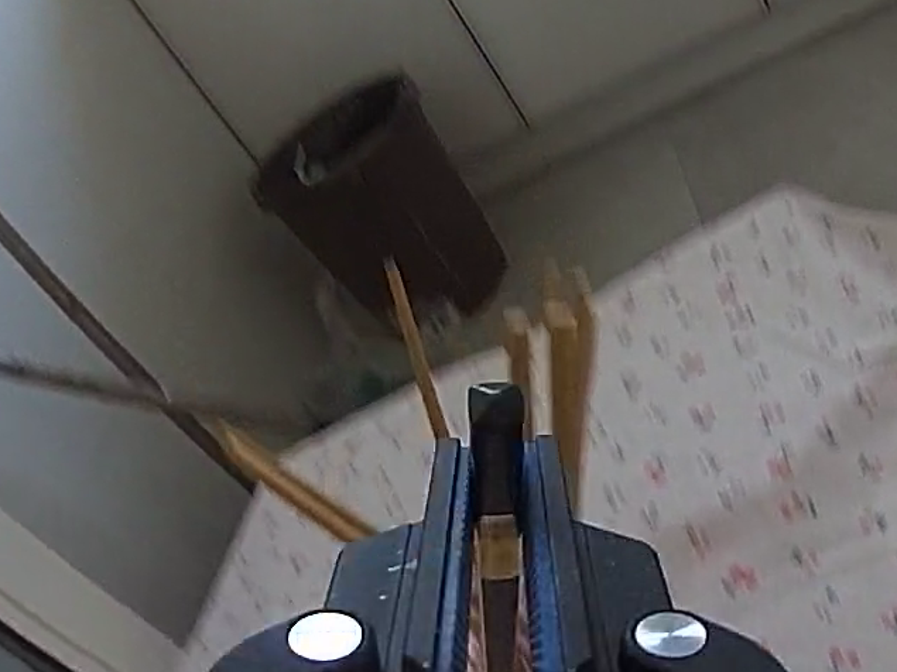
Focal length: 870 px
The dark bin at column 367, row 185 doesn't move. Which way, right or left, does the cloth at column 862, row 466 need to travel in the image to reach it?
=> left
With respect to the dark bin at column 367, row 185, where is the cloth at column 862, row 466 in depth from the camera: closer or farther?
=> closer
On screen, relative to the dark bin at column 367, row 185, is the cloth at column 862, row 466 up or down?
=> down
